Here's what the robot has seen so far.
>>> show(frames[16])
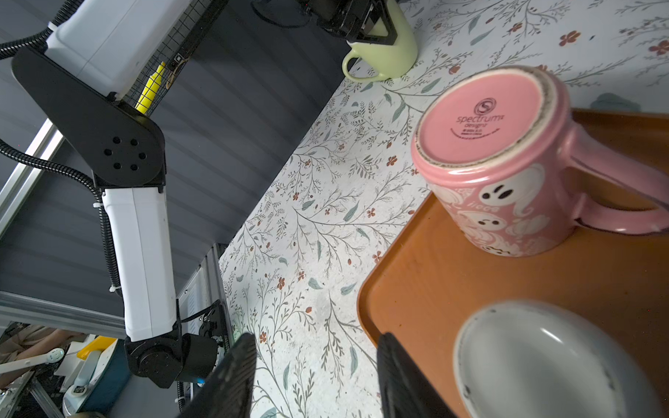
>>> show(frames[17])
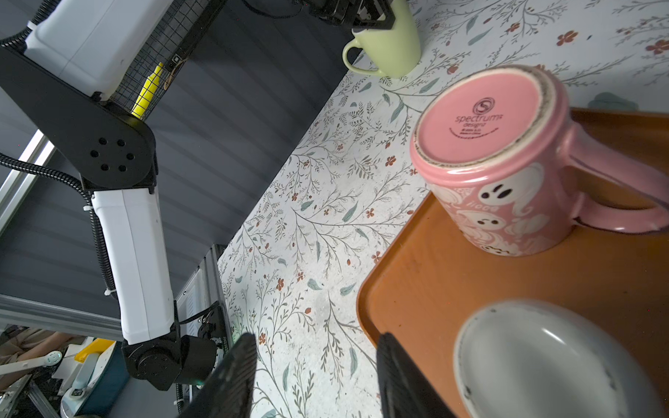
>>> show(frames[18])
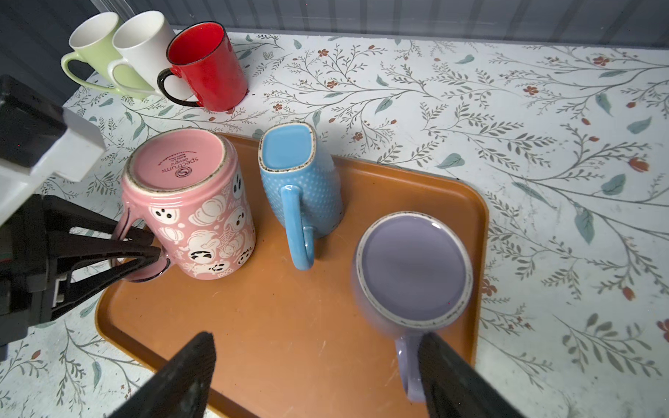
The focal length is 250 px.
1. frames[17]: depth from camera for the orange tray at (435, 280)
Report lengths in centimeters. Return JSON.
{"value_cm": 25.0}
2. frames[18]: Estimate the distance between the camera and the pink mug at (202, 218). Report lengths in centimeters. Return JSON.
{"value_cm": 19.2}
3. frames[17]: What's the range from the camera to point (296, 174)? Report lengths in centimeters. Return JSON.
{"value_cm": 52.3}
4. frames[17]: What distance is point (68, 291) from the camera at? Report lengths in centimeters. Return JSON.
{"value_cm": 52.6}
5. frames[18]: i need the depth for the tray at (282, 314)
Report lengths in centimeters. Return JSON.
{"value_cm": 25.0}
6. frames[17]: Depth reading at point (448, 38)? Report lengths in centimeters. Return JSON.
{"value_cm": 39.9}
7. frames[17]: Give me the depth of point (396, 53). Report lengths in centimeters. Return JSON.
{"value_cm": 39.2}
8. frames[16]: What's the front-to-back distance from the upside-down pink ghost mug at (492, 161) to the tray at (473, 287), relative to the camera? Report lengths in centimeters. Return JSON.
{"value_cm": 8.7}
